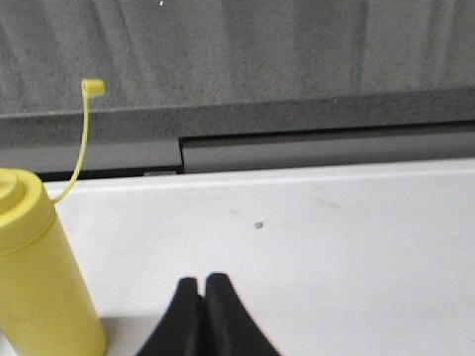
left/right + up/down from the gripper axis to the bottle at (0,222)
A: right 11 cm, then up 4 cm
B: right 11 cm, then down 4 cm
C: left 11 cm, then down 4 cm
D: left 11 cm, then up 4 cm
C
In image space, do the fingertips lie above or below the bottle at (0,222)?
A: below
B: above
A
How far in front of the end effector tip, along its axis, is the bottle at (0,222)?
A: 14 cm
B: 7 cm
A
